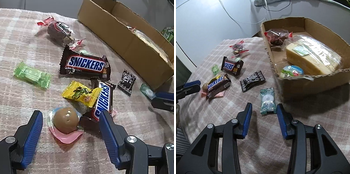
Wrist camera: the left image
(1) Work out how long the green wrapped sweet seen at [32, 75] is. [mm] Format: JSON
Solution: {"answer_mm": 48}
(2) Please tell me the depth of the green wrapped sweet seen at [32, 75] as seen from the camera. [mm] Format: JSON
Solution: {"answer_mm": 169}
